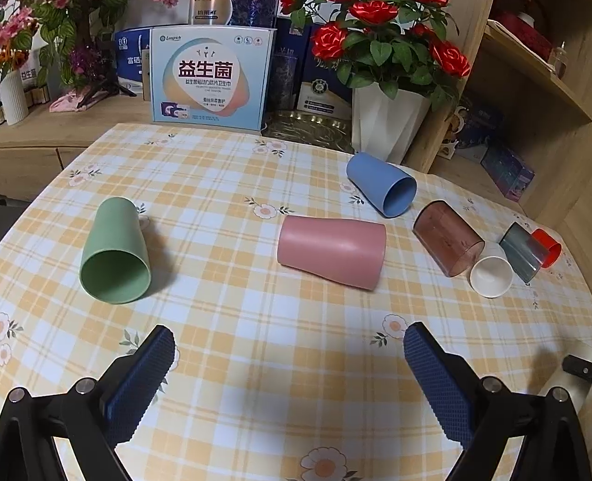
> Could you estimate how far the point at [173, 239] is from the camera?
31.0 cm
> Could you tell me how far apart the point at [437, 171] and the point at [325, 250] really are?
52.8 cm
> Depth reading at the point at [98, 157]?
40.4 cm
